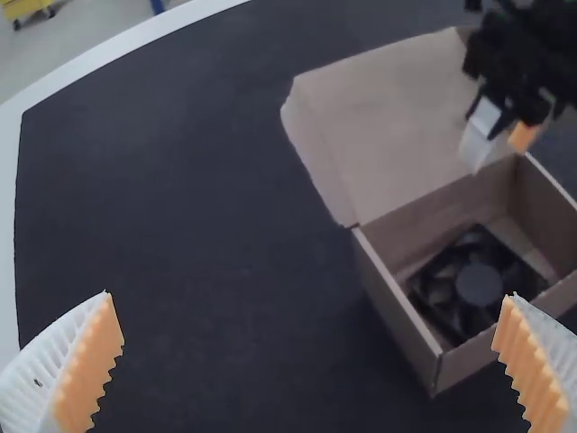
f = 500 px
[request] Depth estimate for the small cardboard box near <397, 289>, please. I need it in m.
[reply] 0.339
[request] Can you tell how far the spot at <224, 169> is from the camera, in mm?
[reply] 580
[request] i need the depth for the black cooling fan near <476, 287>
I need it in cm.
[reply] 38.8
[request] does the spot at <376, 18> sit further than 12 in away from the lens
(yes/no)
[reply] Yes
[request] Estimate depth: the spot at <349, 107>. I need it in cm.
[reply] 38.0
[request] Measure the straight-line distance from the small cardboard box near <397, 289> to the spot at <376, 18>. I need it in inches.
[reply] 22.3
